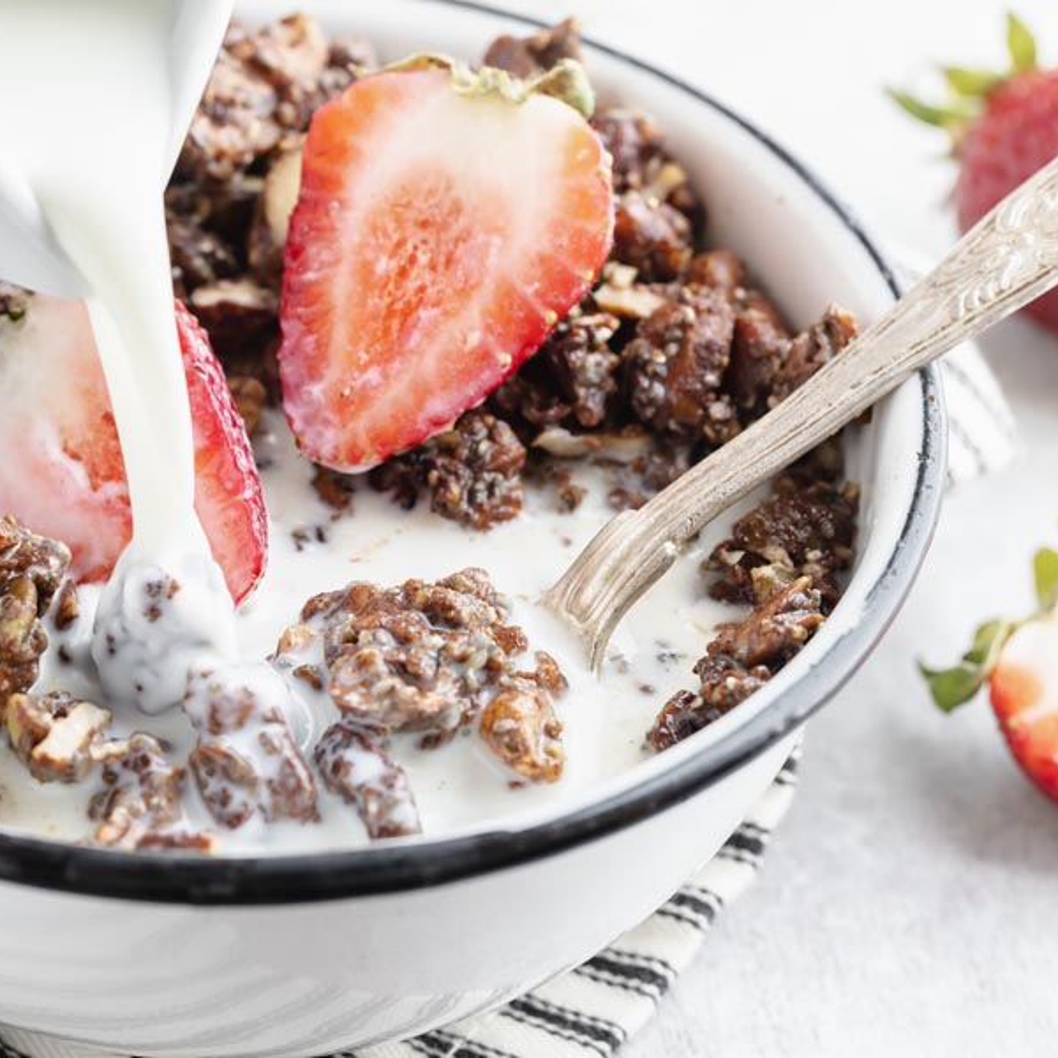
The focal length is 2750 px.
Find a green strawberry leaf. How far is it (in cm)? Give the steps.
Location: (968, 667)
Opposite edges: (935, 702), (1011, 623)
Apparent span = √((1011 − 935)² + (702 − 623)²) = 110 px
True span ≈ 1.1 cm
Depth = focal length × true span ÷ apparent span = 2750 × 1.1 ÷ 110 = 27.5 cm
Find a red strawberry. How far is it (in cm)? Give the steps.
Location: (434, 251)
Opposite edges: (314, 459), (568, 60)
Apparent span = √((568 − 314)² + (459 − 60)²) = 473 px
True span ≈ 4.4 cm
Depth = focal length × true span ÷ apparent span = 2750 × 4.4 ÷ 473 = 25.6 cm
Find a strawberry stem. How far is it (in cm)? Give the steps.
Location: (506, 83)
Opposite edges: (387, 66), (591, 92)
Apparent span = √((591 − 387)² + (92 − 66)²) = 206 px
True span ≈ 2.0 cm
Depth = focal length × true span ÷ apparent span = 2750 × 2.0 ÷ 206 = 26.7 cm
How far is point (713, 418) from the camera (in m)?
0.261
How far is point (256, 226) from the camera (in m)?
0.275
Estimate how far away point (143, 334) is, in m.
0.232
